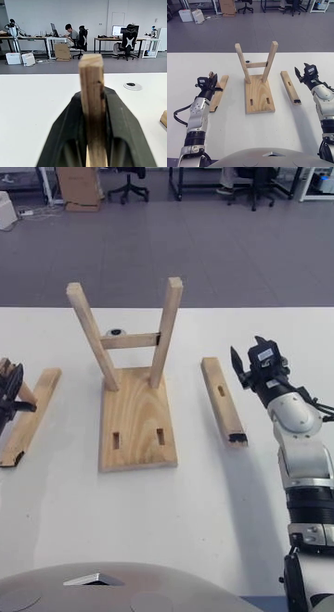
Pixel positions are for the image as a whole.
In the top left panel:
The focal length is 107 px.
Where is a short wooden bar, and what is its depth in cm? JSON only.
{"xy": [92, 103], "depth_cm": 6.2}
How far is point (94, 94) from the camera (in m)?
0.061
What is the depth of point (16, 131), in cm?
18.5
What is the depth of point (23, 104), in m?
0.250
